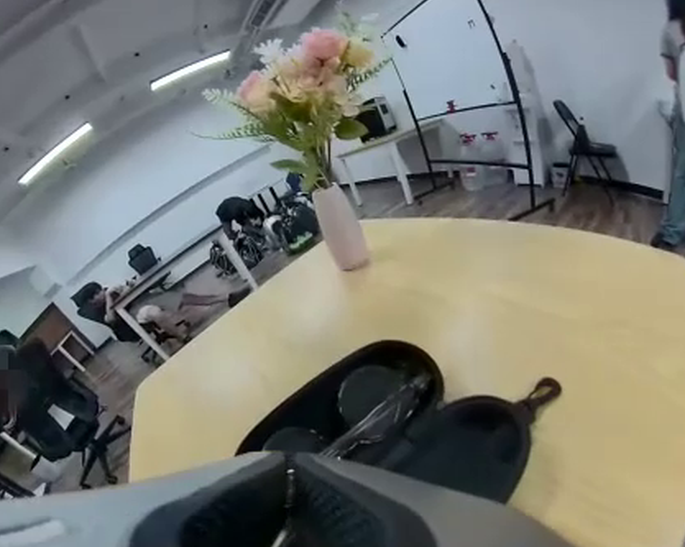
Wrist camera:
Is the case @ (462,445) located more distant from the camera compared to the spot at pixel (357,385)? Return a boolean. False
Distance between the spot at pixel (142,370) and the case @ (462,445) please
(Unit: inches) 123.0 inches.
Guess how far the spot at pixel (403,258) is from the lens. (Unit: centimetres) 38.6 centimetres.
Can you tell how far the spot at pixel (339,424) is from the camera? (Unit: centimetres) 16.4 centimetres.
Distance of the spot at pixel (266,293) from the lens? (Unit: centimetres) 47.3 centimetres.
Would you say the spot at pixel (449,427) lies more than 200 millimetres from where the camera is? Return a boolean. False
